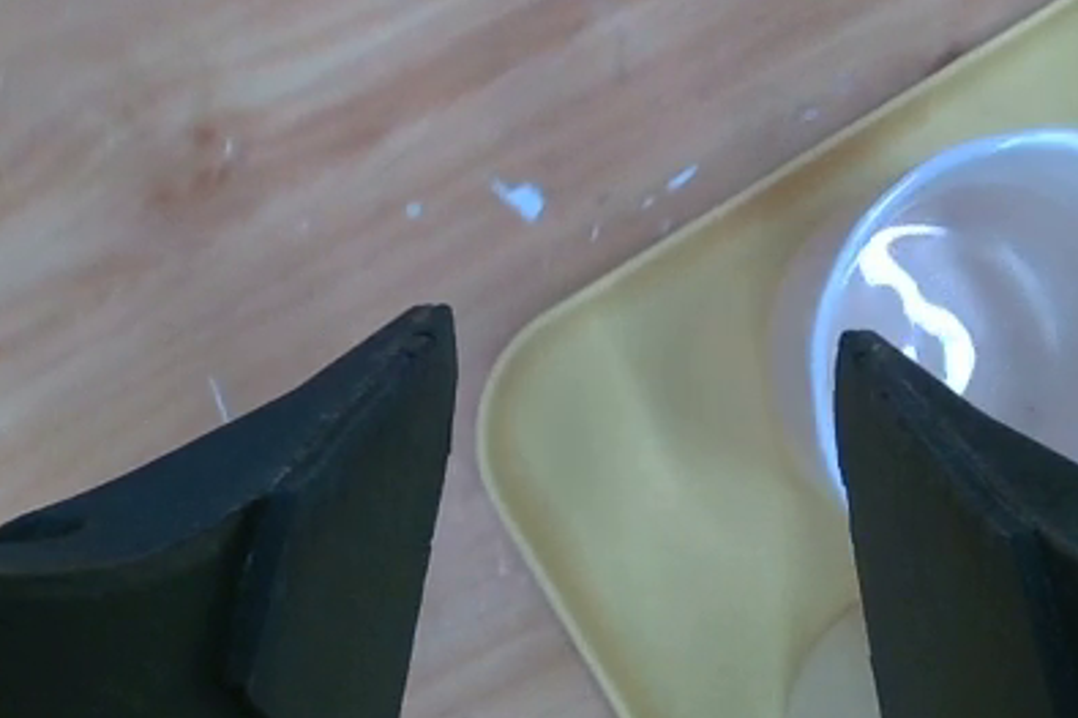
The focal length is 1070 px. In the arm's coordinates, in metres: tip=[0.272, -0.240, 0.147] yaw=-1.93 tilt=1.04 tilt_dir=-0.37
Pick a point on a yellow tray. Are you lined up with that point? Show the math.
Yellow tray: at (675, 533)
Spot straight below the gripper: (637, 369)
Error right in the image ≈ 0.010 m
Error up in the image ≈ -0.041 m
Image right, in the arm's axes = (cos(yaw), sin(yaw)) = (cos(-1.93), sin(-1.93)) = (-0.352, -0.936)
Image up, in the arm's axes = (-sin(yaw), cos(yaw)) = (0.936, -0.352)
Move = error right × image right + error up × image up = 0.010 × (-0.352, -0.936) + (-0.041) × (0.936, -0.352) = (-0.042, 0.005) m
Goal = tip + move = (0.272, -0.240) + (-0.042, 0.005) = (0.230, -0.235) m
Distance to move = √((-0.042)² + 0.005²) = 0.042 m
Lined up (within 0.02 m)? 0.042 ≥ 0.02, so no
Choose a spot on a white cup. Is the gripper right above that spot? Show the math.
White cup: at (1052, 271)
Spot straight below the gripper: (637, 369)
Error right in the image ≈ 0.091 m
Error up in the image ≈ 0.022 m
Image right, in the arm's axes = (cos(yaw), sin(yaw)) = (cos(-1.93), sin(-1.93)) = (-0.352, -0.936)
Image up, in the arm's axes = (-sin(yaw), cos(yaw)) = (0.936, -0.352)
Move = error right × image right + error up × image up = 0.091 × (-0.352, -0.936) + 0.022 × (0.936, -0.352) = (-0.011, -0.093) m
Goal = tip + move = (0.272, -0.240) + (-0.011, -0.093) = (0.261, -0.333) m
Distance to move = √((-0.011)² + (-0.093)²) = 0.094 m
Lined up (within 0.02 m)? 0.094 ≥ 0.02, so no
